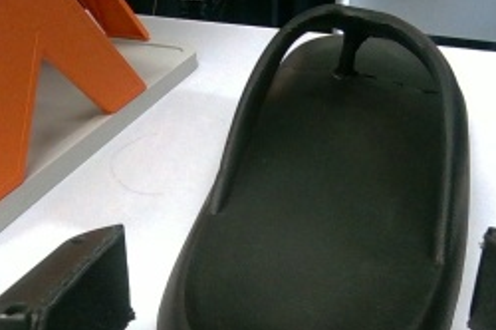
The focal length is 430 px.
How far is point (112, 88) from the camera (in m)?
0.241
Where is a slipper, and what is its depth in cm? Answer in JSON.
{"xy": [306, 315], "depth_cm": 13.1}
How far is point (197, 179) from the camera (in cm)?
21.7
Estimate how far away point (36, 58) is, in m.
0.188
